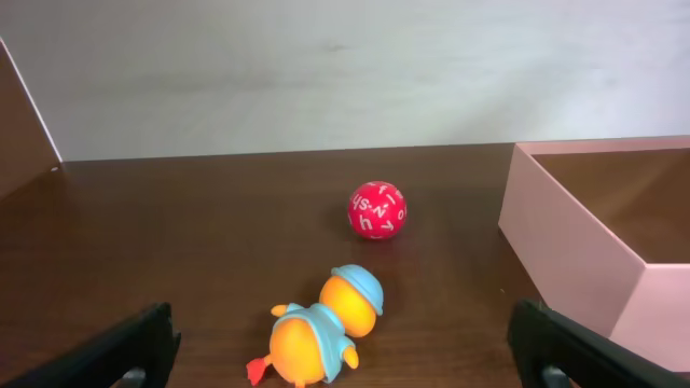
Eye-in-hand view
Question: Could you estimate how far the spot at [603, 320] is from the camera? Roughly is fine.
Answer: The camera sees the spot at [603, 320] at a depth of 25 cm.

Question: Could you figure out which of the spot at [267, 23] and the spot at [377, 135] is farther away?
Answer: Between the spot at [267, 23] and the spot at [377, 135], the more distant from the lens is the spot at [377, 135].

Question: Which is farther out, the spot at [472, 281] or the spot at [314, 121]?
Answer: Between the spot at [314, 121] and the spot at [472, 281], the one that lies farther from the camera is the spot at [314, 121].

Question: For this image, determine the depth of the spot at [394, 15]. Roughly is fine.
Answer: The range from the camera to the spot at [394, 15] is 53 cm.

Question: How far away does the spot at [85, 151] sit from the point where this was shot? Roughly is fine.
Answer: The camera sees the spot at [85, 151] at a depth of 66 cm.

